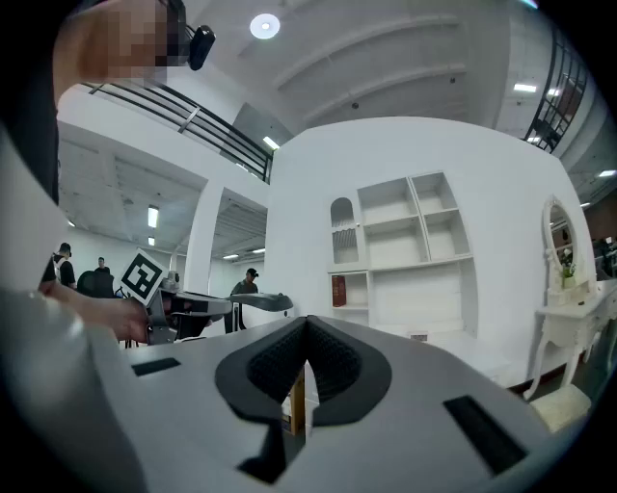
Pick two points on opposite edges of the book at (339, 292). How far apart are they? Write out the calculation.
Actual size ≈ 22.3 cm
Edge pixels: (338, 275), (340, 306)
Size in pixels = √((340 - 338)² + (306 - 275)²) = 31 px
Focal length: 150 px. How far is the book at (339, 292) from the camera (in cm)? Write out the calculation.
Distance from the camera = focal length × actual size / size in pixels = 150 × 22.3 / 31 = 107.9 cm
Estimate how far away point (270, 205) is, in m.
2.210
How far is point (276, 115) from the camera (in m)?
3.034
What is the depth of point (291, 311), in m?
1.322
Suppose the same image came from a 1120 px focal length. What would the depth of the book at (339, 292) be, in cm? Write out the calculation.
Distance from the camera = focal length × actual size / size in pixels = 1120 × 22.3 / 31 = 805.7 cm
